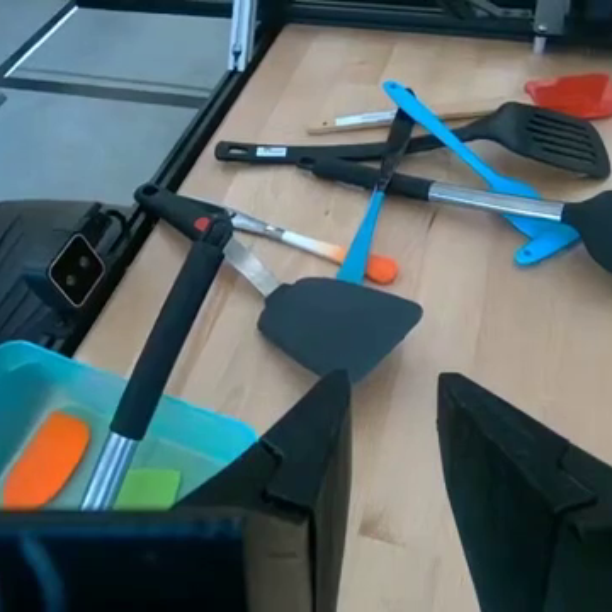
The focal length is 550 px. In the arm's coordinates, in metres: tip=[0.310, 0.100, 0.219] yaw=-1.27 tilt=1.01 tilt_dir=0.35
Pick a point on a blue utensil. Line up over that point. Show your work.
Blue utensil: pixel (551, 237)
Where the gripper would land: (404, 599)
Gap right in the image ~ 0.127 m
Gap up in the image ~ 0.245 m
Image right, in the arm's axes = (cos(yaw), sin(yaw)) = (cos(-1.27), sin(-1.27)) = (0.296, -0.955)
Image up, in the arm's axes = (-sin(yaw), cos(yaw)) = (0.955, 0.296)
Move = gap right * image right + gap up * image up = 0.127 * (0.296, -0.955) + 0.245 * (0.955, 0.296) = (0.272, -0.049) m
New position = tip + move = (0.310, 0.100) + (0.272, -0.049) = (0.582, 0.051) m
Distance to move = sqrt(0.272**2 + (-0.049)**2) = 0.276 m
Lined up before the move (within 0.02 m)? 0.276 >= 0.02, so no
